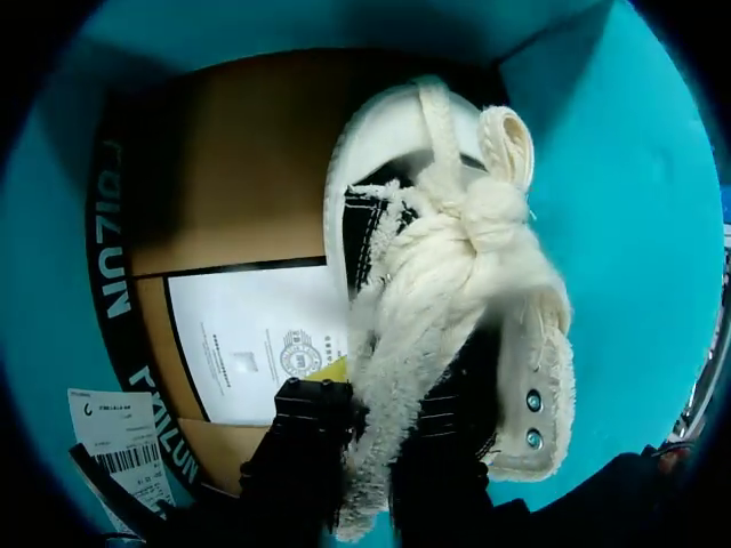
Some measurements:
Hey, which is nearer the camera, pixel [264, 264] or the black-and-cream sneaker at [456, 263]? black-and-cream sneaker at [456, 263]
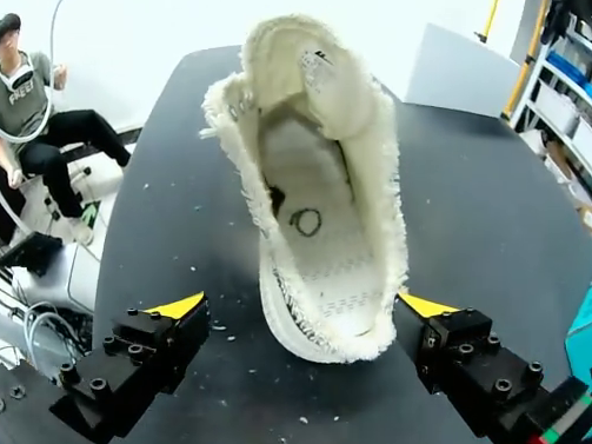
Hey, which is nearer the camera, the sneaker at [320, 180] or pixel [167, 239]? pixel [167, 239]
